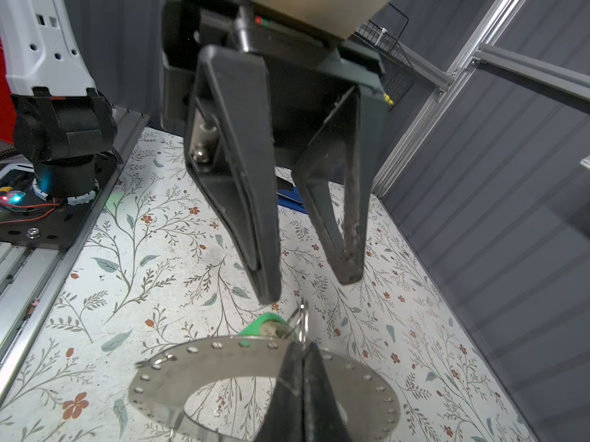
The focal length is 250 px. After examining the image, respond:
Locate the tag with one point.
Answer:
[261,321]

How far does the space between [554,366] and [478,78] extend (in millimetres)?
640

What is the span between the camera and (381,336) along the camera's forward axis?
43.6 centimetres

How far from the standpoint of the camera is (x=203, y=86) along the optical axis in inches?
3.39

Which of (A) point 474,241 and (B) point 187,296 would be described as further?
(A) point 474,241

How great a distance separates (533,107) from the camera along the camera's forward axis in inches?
20.41

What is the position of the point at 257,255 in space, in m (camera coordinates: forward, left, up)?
(0.092, 0.014, -0.012)

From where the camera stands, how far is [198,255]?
400 millimetres

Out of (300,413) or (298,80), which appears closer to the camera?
(300,413)

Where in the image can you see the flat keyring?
(177, 382)

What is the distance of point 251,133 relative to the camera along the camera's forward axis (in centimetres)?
8.4

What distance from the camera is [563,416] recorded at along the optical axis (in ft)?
1.37

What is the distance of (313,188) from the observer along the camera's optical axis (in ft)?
0.48

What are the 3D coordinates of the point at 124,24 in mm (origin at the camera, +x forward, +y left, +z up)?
(515, 352, 381)

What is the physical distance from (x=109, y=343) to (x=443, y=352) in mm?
534

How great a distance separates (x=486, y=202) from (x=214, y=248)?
2.035 feet

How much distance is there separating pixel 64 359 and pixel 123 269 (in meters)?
0.11

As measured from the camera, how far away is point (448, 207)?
66.4cm
